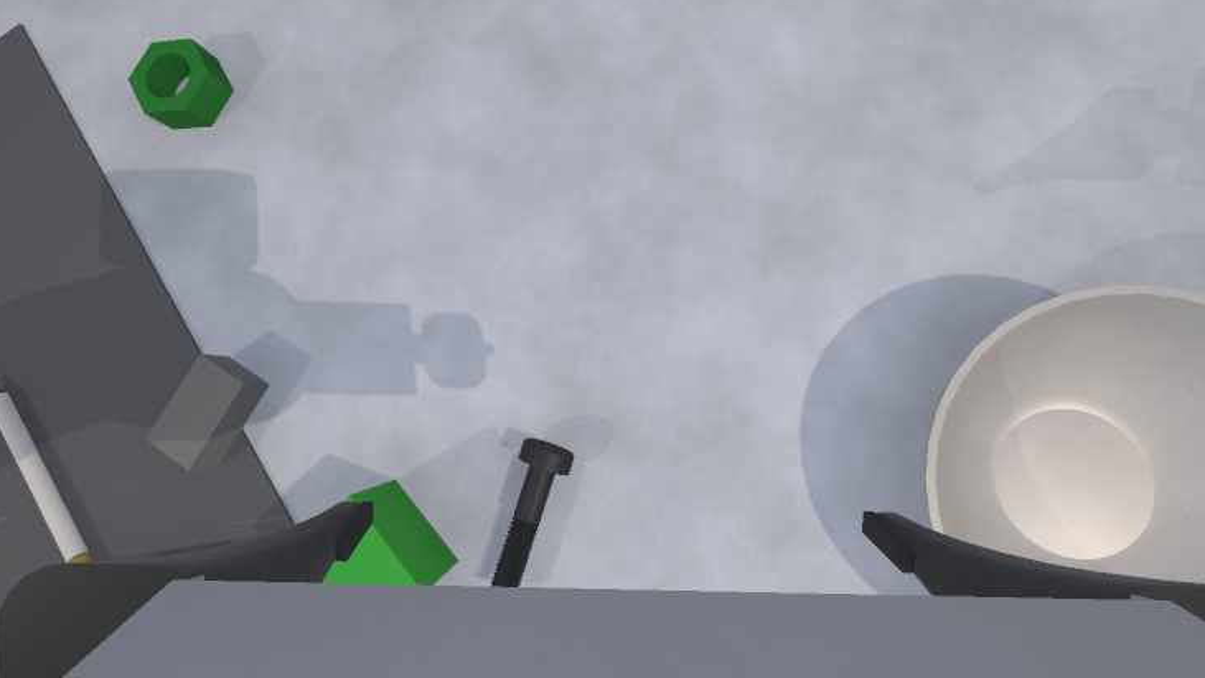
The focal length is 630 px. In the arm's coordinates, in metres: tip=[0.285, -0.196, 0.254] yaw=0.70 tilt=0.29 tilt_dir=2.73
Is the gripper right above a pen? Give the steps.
Pen: pixel (37, 475)
Where the gripper would land: (633, 444)
Offset right in the image ≈ -0.282 m
Offset up in the image ≈ -0.023 m
Image right, in the arm's axes = (cos(yaw), sin(yaw)) = (cos(0.70), sin(0.70)) = (0.765, 0.644)
Image up, in the arm's axes = (-sin(yaw), cos(yaw)) = (-0.644, 0.765)
Move = offset right · image right + offset up · image up = -0.282 · (0.765, 0.644) + (-0.023) · (-0.644, 0.765) = (-0.201, -0.199) m
Goal = tip + move = (0.285, -0.196) + (-0.201, -0.199) = (0.084, -0.395) m
Distance to move = √((-0.201)² + (-0.199)²) = 0.283 m
Lined up (within 0.02 m)? 0.283 ≥ 0.02, so no
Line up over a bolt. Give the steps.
Bolt: pixel (529, 507)
Where the gripper would land: (633, 444)
Offset right in the image ≈ -0.042 m
Offset up in the image ≈ -0.025 m
Image right, in the arm's axes = (cos(yaw), sin(yaw)) = (cos(0.70), sin(0.70)) = (0.765, 0.644)
Image up, in the arm's axes = (-sin(yaw), cos(yaw)) = (-0.644, 0.765)
Move = offset right · image right + offset up · image up = -0.042 · (0.765, 0.644) + (-0.025) · (-0.644, 0.765) = (-0.016, -0.046) m
Goal = tip + move = (0.285, -0.196) + (-0.016, -0.046) = (0.269, -0.242) m
Distance to move = √((-0.016)² + (-0.046)²) = 0.049 m
Already lined up (within 0.02 m)? 0.049 ≥ 0.02, so no
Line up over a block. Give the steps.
Block: pixel (206, 411)
Where the gripper would land: (633, 444)
Offset right in the image ≈ -0.188 m
Offset up in the image ≈ 0.009 m
Image right, in the arm's axes = (cos(yaw), sin(yaw)) = (cos(0.70), sin(0.70)) = (0.765, 0.644)
Image up, in the arm's axes = (-sin(yaw), cos(yaw)) = (-0.644, 0.765)
Move = offset right · image right + offset up · image up = -0.188 · (0.765, 0.644) + 0.009 · (-0.644, 0.765) = (-0.150, -0.114) m
Goal = tip + move = (0.285, -0.196) + (-0.150, -0.114) = (0.135, -0.310) m
Distance to move = √((-0.150)² + (-0.114)²) = 0.188 m
Already lined up (within 0.02 m)? 0.188 ≥ 0.02, so no
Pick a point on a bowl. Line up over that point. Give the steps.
Bowl: pixel (1106, 437)
Where the gripper would land: (633, 444)
Offset right in the image ≈ 0.185 m
Offset up in the image ≈ 0.008 m
Image right, in the arm's axes = (cos(yaw), sin(yaw)) = (cos(0.70), sin(0.70)) = (0.765, 0.644)
Image up, in the arm's axes = (-sin(yaw), cos(yaw)) = (-0.644, 0.765)
Move = offset right · image right + offset up · image up = 0.185 · (0.765, 0.644) + 0.008 · (-0.644, 0.765) = (0.136, 0.125) m
Goal = tip + move = (0.285, -0.196) + (0.136, 0.125) = (0.421, -0.071) m
Distance to move = √(0.136² + 0.125²) = 0.185 m
Already lined up (within 0.02 m)? 0.185 ≥ 0.02, so no
